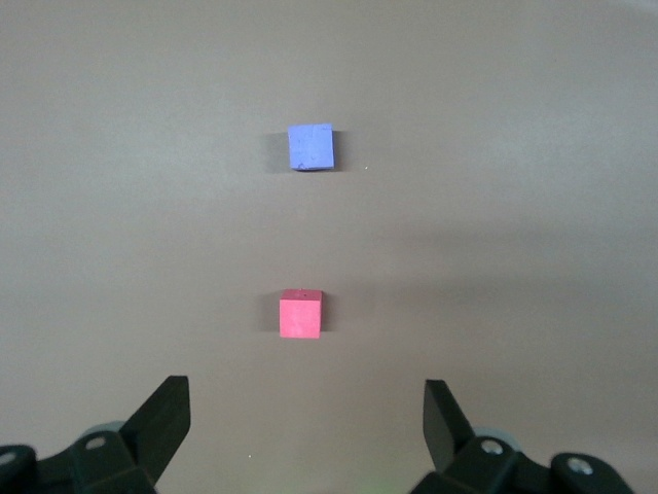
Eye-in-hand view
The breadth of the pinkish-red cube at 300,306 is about 62 mm.
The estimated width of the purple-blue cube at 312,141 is 59 mm.
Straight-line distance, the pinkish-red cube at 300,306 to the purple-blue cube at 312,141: 239 mm.
